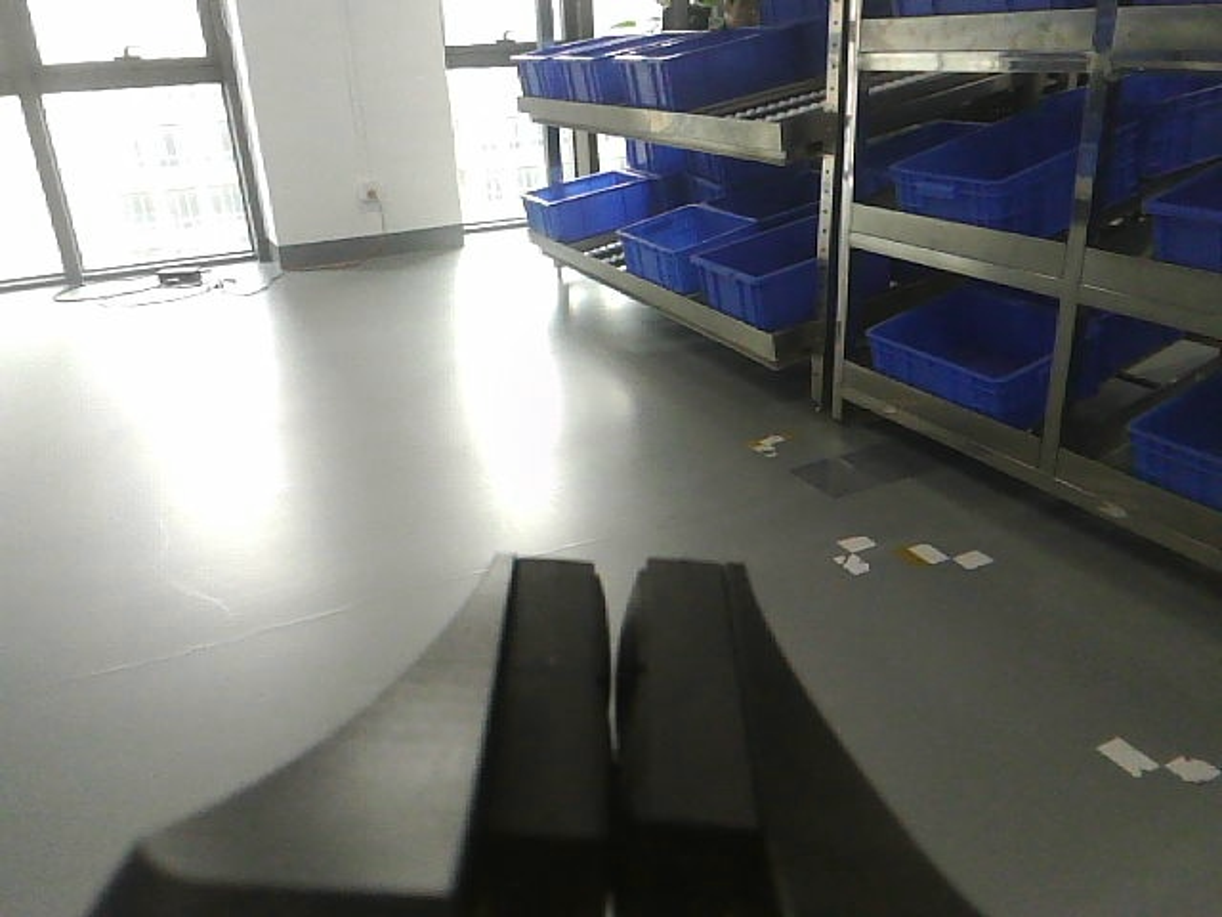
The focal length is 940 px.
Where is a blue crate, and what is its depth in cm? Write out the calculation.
Location: (659, 247)
Edges: (628, 270), (754, 226)
Size in the image = √((754 − 628)² + (270 − 226)²) = 133 px
Real size ≈ 45.1 cm
Distance from the camera = focal length × real size ÷ size in the image = 940 × 45.1 ÷ 133 = 318.8 cm
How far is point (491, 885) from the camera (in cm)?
7.1
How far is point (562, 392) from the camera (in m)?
2.819
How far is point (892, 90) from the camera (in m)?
2.338
